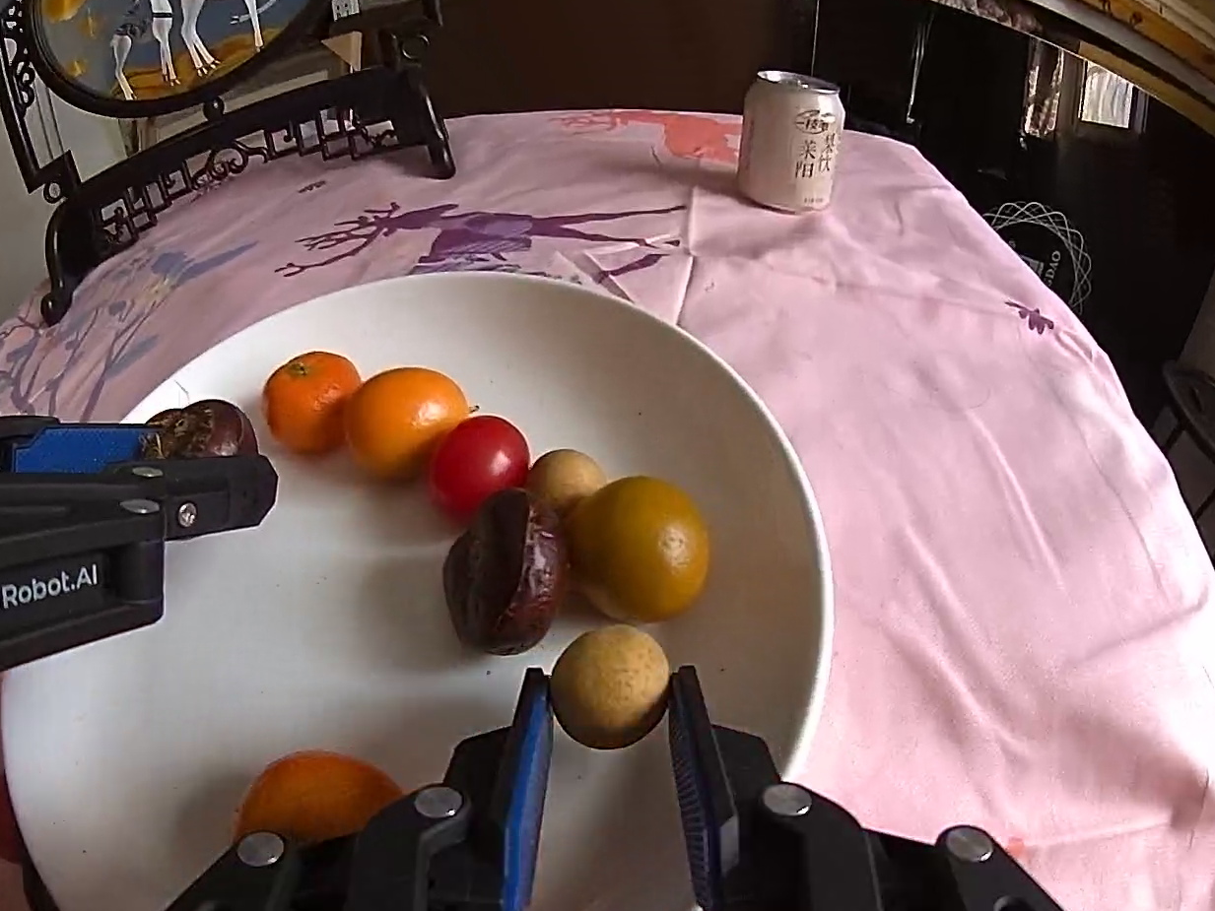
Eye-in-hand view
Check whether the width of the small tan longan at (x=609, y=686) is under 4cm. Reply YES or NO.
YES.
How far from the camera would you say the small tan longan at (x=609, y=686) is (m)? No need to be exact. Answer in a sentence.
Measured from the camera, the small tan longan at (x=609, y=686) is 0.11m away.
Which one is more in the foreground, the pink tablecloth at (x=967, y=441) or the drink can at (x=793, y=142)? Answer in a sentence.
For the pink tablecloth at (x=967, y=441) versus the drink can at (x=793, y=142), closer to the camera is the pink tablecloth.
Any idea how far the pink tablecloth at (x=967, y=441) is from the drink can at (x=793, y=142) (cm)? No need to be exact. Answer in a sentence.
The estimated distance from the drink can at (x=793, y=142) to the pink tablecloth at (x=967, y=441) is 23cm.
